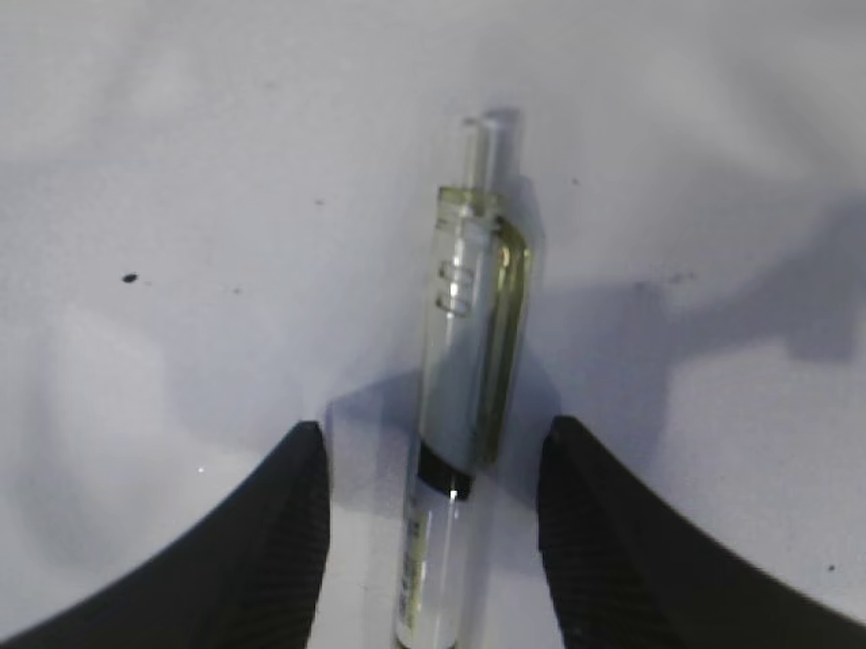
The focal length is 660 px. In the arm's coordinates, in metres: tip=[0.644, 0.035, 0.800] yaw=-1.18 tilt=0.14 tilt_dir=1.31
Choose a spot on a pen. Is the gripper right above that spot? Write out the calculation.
Pen: pixel (460, 407)
Where the gripper would land: (429, 437)
Gap right in the picture: about 0.005 m
Gap up in the picture: about 0.010 m
Picture right, in the arm's axes = (cos(yaw), sin(yaw)) = (cos(-1.18), sin(-1.18)) = (0.381, -0.925)
Picture up, in the arm's axes = (-sin(yaw), cos(yaw)) = (0.925, 0.381)
Move = gap right * picture right + gap up * picture up = 0.005 * (0.381, -0.925) + 0.010 * (0.925, 0.381) = (0.011, -0.001) m
Target = tip + move = (0.644, 0.035) + (0.011, -0.001) = (0.655, 0.034) m
Distance to move = sqrt(0.011^2 + (-0.001)^2) = 0.011 m
Lined up (within 0.02 m)? 0.011 < 0.02, so yes
